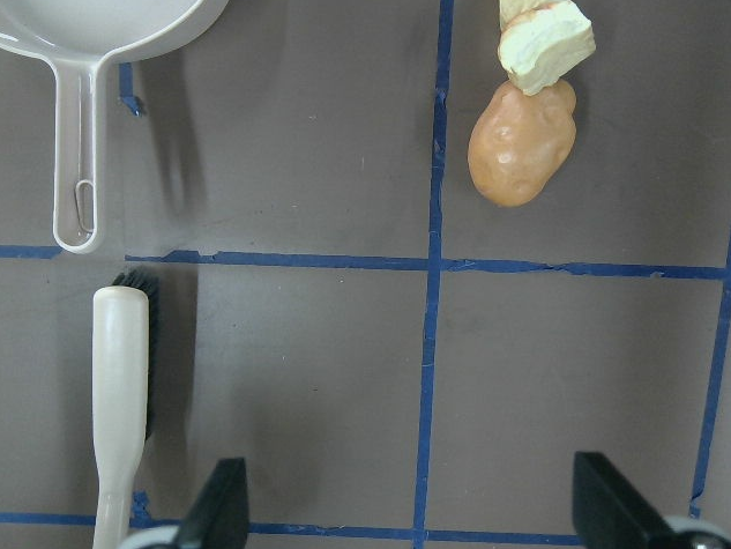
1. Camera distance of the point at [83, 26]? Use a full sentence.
The camera's distance to the point at [83, 26] comes out to 0.409 m.
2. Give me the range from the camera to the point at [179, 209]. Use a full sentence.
The camera is separated from the point at [179, 209] by 0.428 m.
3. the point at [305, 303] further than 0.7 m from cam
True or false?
False
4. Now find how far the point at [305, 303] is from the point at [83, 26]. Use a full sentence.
The point at [305, 303] lies at a distance from the point at [83, 26] of about 0.272 m.
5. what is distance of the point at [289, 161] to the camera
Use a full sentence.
Relative to the camera, the point at [289, 161] sits at a depth of 0.420 m.
